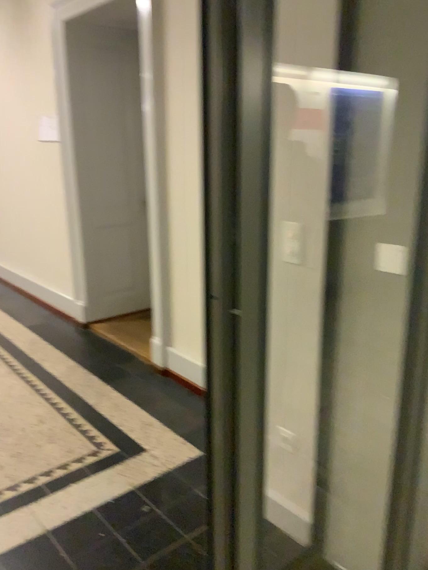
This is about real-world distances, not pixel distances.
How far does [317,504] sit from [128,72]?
141 inches

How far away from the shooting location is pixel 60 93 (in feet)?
12.5

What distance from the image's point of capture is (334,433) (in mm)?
1233

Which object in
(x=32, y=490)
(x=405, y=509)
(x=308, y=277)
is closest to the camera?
(x=308, y=277)

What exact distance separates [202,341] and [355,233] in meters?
1.99

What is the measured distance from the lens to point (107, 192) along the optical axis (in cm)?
411

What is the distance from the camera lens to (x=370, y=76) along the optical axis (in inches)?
40.8

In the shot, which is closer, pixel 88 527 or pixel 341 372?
pixel 341 372

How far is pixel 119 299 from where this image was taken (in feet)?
14.4

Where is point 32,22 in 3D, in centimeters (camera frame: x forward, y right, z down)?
(439, -159, -230)

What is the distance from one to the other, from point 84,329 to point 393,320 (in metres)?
3.42

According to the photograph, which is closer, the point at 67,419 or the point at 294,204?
the point at 294,204

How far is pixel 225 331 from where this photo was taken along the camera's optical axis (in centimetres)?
137

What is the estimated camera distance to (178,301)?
3250mm

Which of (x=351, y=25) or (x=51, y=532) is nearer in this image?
(x=351, y=25)

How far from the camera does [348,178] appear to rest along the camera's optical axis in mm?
1087

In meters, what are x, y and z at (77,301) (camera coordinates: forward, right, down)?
(4.28, -1.16, 0.14)

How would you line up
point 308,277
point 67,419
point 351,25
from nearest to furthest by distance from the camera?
point 351,25, point 308,277, point 67,419

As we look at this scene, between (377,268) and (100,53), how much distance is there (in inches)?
135

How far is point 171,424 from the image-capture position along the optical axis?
9.22 ft

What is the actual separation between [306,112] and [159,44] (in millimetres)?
2286

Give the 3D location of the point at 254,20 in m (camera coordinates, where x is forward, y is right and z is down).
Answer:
(1.08, 0.09, -0.57)

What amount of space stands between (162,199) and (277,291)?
6.83 ft
